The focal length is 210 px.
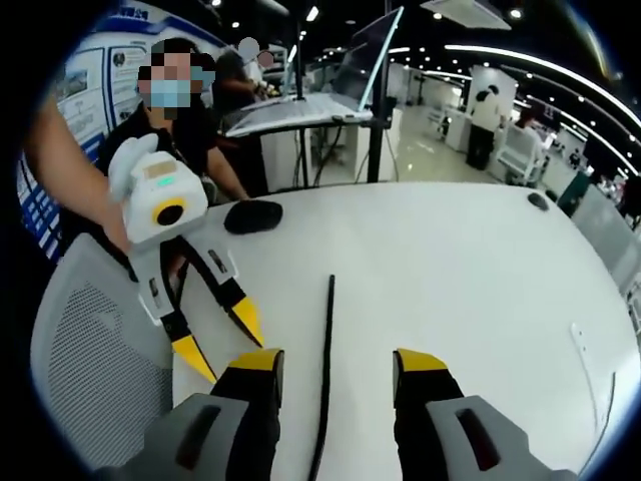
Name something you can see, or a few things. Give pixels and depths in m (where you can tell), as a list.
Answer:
- mouse (252, 214): 0.324 m
- cable (328, 372)

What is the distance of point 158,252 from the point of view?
0.460 feet

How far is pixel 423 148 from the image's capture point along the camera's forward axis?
294.5 centimetres

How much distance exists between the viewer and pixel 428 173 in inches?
87.63

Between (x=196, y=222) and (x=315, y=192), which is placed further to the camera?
(x=315, y=192)

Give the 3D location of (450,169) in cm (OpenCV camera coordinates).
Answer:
(162.0, -107.6, 239.0)

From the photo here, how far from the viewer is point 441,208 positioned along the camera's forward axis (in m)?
0.38

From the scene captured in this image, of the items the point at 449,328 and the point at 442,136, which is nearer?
the point at 449,328

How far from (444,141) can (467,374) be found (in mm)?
4392

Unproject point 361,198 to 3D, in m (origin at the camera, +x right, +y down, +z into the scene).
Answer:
(0.059, -0.097, 0.396)

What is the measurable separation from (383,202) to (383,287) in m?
0.19

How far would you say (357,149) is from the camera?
5.629 ft

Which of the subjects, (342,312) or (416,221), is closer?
(342,312)

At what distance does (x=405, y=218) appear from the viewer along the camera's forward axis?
0.35 m

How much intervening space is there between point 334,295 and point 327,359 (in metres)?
0.08

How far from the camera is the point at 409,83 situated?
12.203 ft

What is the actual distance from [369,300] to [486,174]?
11.299 feet

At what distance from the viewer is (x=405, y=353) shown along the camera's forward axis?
0.317 ft
